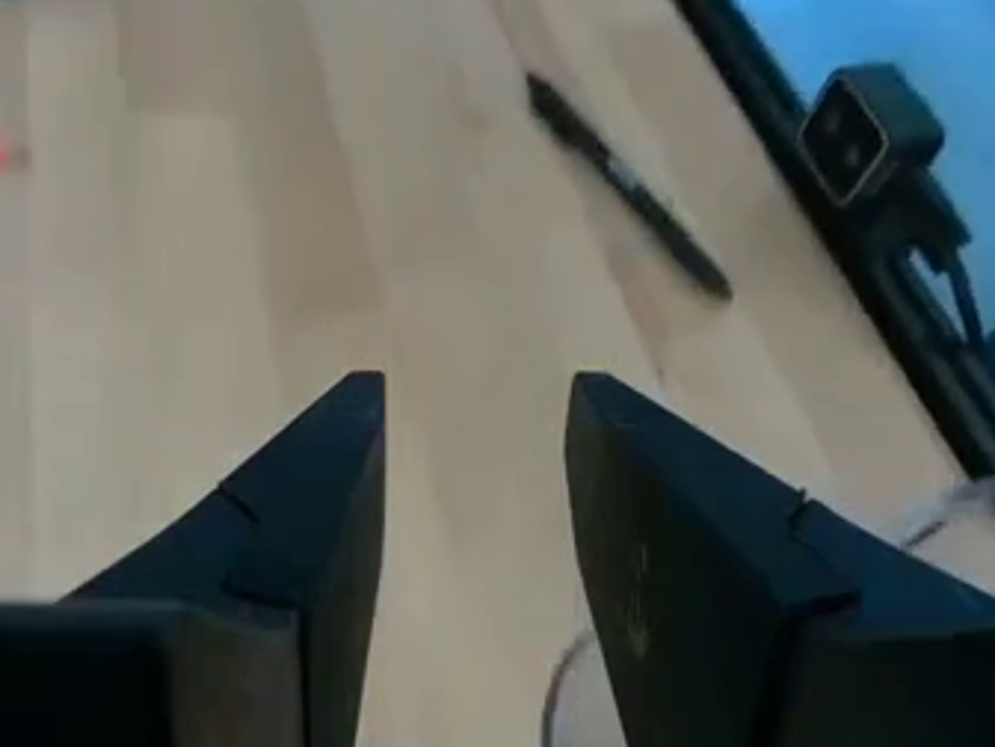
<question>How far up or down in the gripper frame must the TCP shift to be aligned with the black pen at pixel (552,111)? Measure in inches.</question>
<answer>You'd move 1.3 in down.</answer>
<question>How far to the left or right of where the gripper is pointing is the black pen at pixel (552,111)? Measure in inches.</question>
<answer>Approximately 2.5 in to the right.</answer>
